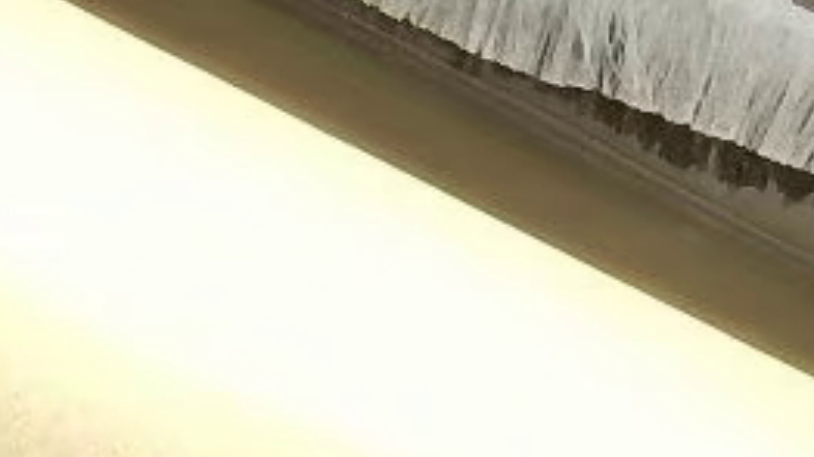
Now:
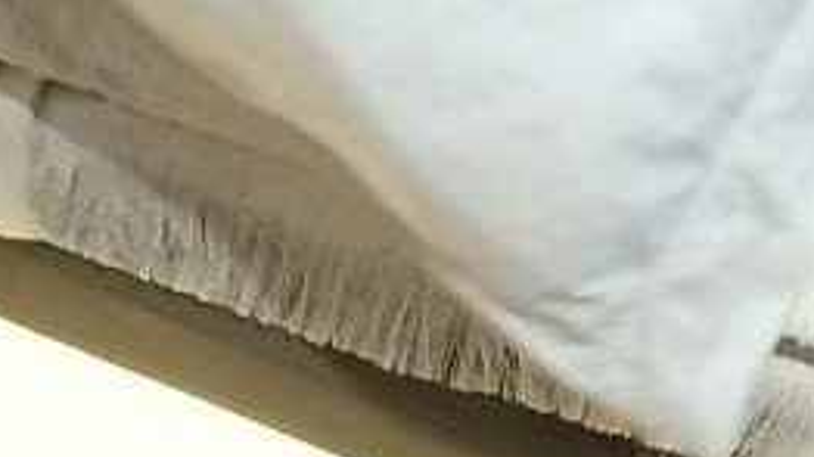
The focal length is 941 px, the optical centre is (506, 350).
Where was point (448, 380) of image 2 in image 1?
[540, 72]
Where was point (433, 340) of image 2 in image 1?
[527, 19]
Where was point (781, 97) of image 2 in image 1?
out of view
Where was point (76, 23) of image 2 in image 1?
out of view
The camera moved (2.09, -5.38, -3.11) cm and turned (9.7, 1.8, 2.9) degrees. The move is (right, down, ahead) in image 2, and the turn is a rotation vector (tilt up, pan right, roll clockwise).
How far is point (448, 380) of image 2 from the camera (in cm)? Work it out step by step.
Match in image 1: (540, 72)
Lens distortion: small
Corrected for the turn = (540, 72) rotated by (-9.7, -1.8, -2.9) degrees = (500, 238)
Parallax in y = 238 - 380 = -142 px
Pixels from centre = 238 - 350 = -112 px
Depth = (focal length * move down - pixels from centre * move ahead) / parallax = (941 * (-5.38) - (-112) * (-3.11)) / (-142) = (-5062.58 - 348.32) / (-142) = -5410.9 / (-142) = 38.1 cm
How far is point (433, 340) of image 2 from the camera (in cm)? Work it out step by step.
Match in image 1: (527, 19)
Lens distortion: small
Corrected for the turn = (527, 19) rotated by (-9.7, -1.8, -2.9) degrees = (485, 190)
Parallax in y = 190 - 340 = -150 px
Pixels from centre = 190 - 350 = -160 px
Depth = (focal length * move down - pixels from centre * move ahead) / parallax = (941 * (-5.38) - (-160) * (-3.11)) / (-150) = (-5062.58 - 497.6) / (-150) = -5560.18 / (-150) = 37.1 cm
